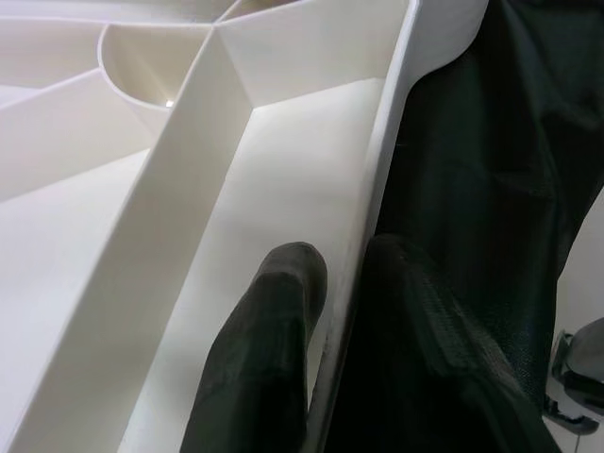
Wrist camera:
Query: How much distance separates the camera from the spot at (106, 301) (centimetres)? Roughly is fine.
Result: Around 10 cm.
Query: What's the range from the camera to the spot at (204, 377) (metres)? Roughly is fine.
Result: Around 0.06 m.
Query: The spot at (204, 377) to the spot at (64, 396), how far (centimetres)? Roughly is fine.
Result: Around 6 cm.
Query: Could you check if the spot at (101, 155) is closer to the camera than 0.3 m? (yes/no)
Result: Yes.
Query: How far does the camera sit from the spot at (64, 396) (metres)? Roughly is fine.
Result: Around 0.09 m.
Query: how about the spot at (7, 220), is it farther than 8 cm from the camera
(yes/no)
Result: Yes.
